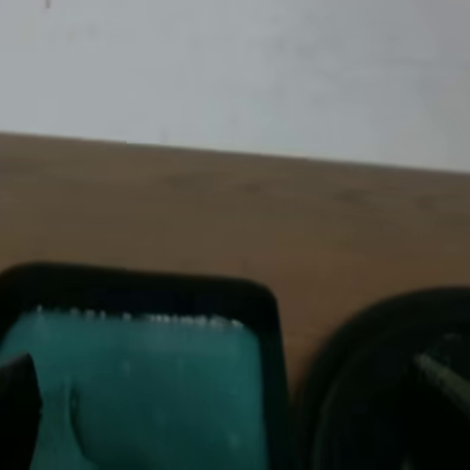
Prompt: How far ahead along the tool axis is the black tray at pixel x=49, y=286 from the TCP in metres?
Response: roughly 0.189 meters

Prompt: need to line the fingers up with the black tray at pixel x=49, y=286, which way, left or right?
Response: left

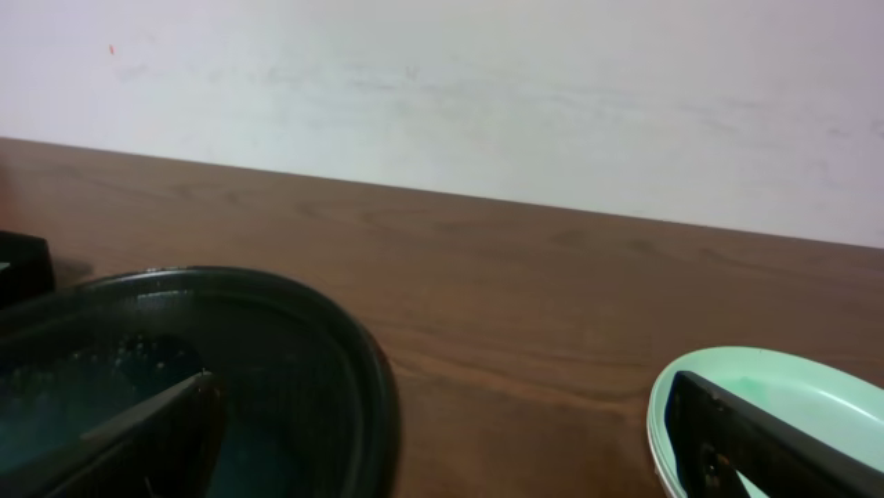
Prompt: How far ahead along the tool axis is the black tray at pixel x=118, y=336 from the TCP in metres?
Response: roughly 0.219 meters

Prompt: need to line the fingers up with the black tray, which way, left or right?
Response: left

